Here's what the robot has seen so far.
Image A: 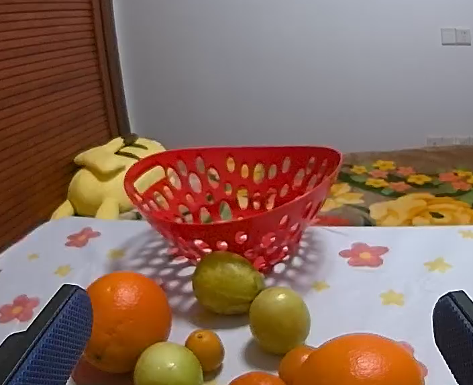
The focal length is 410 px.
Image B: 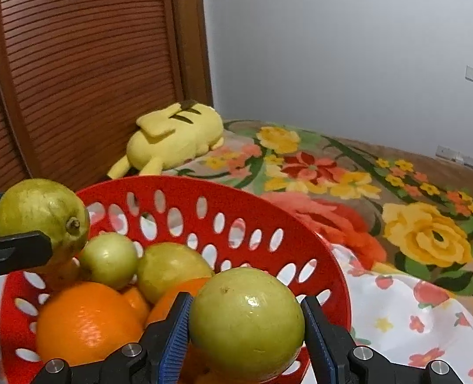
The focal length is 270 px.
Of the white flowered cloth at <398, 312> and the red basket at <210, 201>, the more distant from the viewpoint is the white flowered cloth.
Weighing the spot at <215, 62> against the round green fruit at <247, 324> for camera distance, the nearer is the round green fruit at <247, 324>.
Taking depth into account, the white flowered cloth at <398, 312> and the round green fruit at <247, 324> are 16.0 inches apart.
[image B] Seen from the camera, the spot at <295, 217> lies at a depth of 7.5 inches.
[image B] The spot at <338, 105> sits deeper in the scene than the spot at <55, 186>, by 64.4 inches.
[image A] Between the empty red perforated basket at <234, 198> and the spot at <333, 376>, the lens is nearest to the spot at <333, 376>.
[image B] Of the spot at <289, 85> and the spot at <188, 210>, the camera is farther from the spot at <289, 85>.
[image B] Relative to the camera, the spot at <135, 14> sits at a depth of 31.4 inches.
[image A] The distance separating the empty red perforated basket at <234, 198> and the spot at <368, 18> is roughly 72.0 inches.
